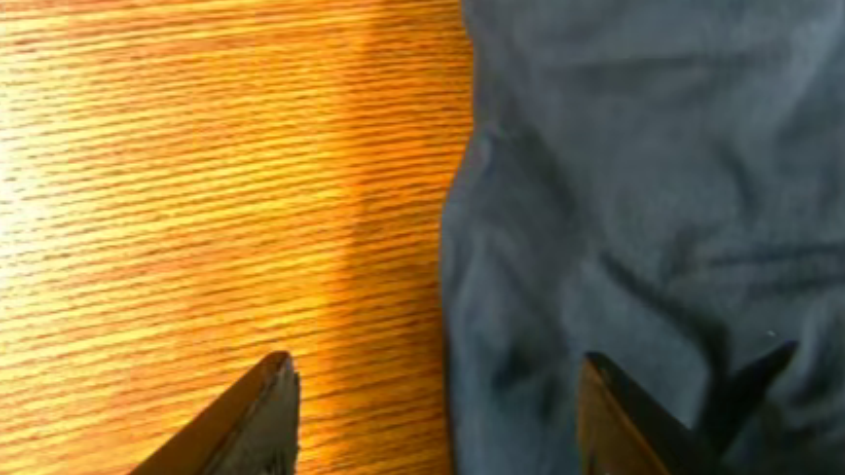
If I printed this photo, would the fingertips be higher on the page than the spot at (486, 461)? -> yes
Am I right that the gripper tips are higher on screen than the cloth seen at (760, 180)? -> no
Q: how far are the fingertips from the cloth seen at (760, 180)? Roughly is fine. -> ~125 millimeters
